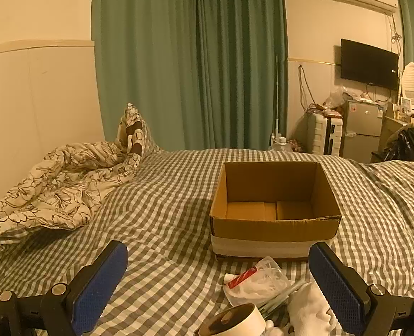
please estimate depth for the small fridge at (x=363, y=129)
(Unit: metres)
about 1.601 m

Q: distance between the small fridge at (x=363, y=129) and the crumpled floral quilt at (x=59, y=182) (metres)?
about 2.179 m

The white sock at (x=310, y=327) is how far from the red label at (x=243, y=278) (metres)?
about 0.128 m

